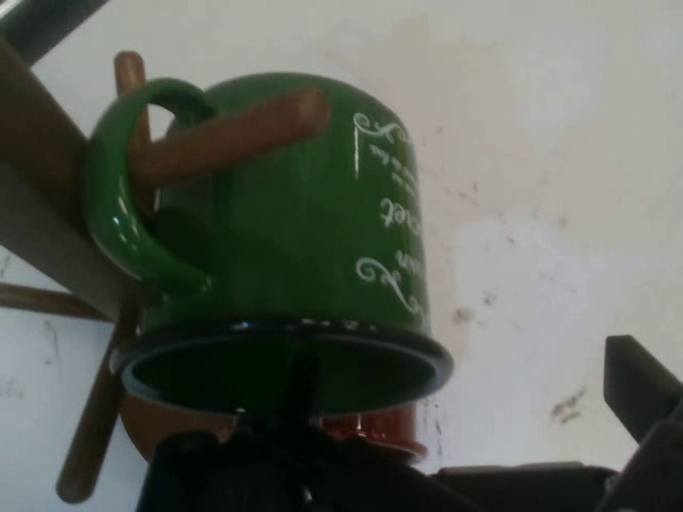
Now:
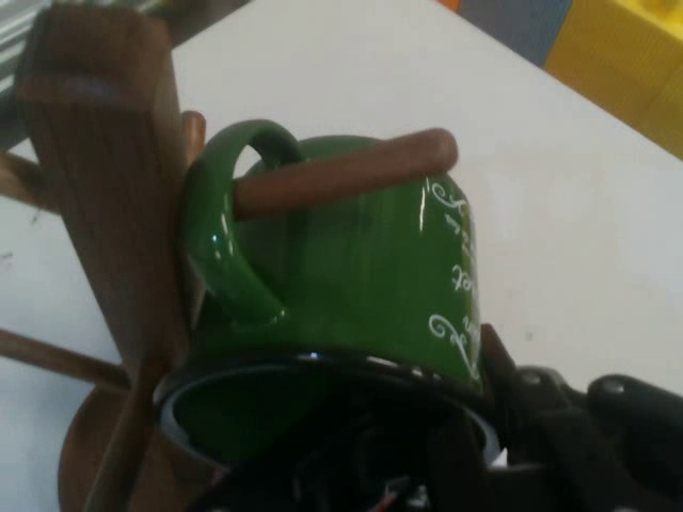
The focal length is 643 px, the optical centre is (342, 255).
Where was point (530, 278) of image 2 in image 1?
[565, 164]
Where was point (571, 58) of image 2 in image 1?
out of view
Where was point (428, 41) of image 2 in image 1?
out of view
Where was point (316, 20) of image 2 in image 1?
out of view
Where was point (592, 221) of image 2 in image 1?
[636, 96]
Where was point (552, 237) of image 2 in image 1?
[590, 117]
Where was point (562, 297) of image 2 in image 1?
[599, 181]
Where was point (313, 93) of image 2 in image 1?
out of view
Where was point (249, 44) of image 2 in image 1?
out of view
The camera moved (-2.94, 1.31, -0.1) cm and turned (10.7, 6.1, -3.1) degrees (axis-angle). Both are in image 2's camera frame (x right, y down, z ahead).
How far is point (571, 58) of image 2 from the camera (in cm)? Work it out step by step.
Same point in image 1: out of view, so can't triangulate
Depth by eye ≈ 86.5 cm
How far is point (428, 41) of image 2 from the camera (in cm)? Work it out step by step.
Same point in image 1: out of view, so can't triangulate
Depth by eye ≈ 57.0 cm
